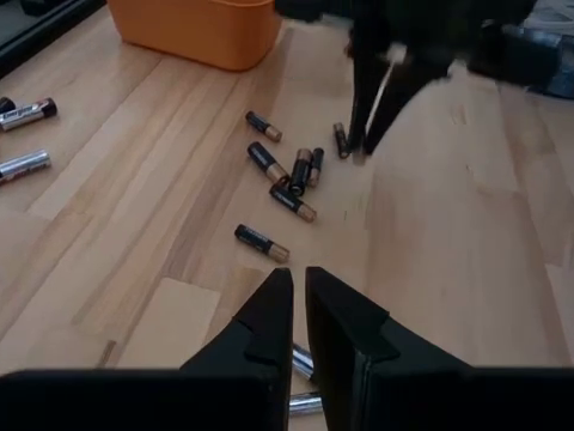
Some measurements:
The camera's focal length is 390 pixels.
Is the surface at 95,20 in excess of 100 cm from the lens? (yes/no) no
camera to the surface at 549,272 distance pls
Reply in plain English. Somewhere near 31.3 cm.
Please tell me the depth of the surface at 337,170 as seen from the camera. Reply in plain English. 35.5 cm.
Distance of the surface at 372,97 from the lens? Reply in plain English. I'd estimate 27.9 cm.
